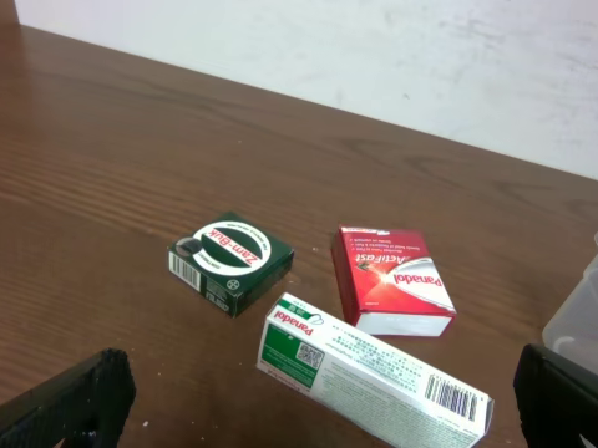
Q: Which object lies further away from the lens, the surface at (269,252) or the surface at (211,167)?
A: surface at (211,167)
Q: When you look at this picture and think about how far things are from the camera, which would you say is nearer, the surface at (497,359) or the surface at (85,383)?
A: surface at (85,383)
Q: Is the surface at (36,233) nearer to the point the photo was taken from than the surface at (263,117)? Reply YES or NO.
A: YES
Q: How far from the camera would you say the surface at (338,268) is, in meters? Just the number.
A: 0.321
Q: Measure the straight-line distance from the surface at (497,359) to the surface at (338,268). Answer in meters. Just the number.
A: 0.133
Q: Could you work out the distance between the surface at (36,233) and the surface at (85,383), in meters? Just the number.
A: 0.277
